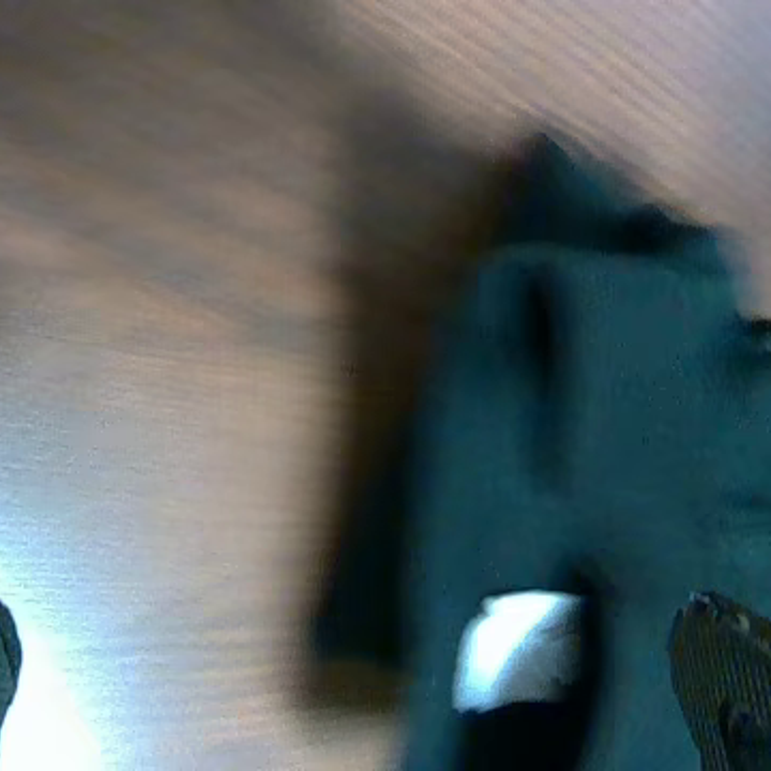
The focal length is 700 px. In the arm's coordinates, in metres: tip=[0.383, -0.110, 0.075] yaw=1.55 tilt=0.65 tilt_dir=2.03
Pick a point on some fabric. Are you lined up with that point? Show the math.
Fabric: pixel (662, 517)
Where the gripper would land if lowered vertically: (139, 473)
Offset right in the picture ≈ 0.150 m
Offset up in the picture ≈ -0.028 m
Picture right, in the arm's axes = (cos(yaw), sin(yaw)) = (cos(1.55), sin(1.55)) = (0.021, 1.000)
Picture up, in the arm's axes = (-sin(yaw), cos(yaw)) = (-1.000, 0.021)
Move = offset right * picture right + offset up * picture up = 0.150 * (0.021, 1.000) + (-0.028) * (-1.000, 0.021) = (0.031, 0.149) m
Goal = tip + move = (0.383, -0.110) + (0.031, 0.149) = (0.414, 0.039) m
Distance to move = sqrt(0.031^2 + 0.149^2) = 0.152 m
Lined up (within 0.02 m)? 0.152 >= 0.02, so no
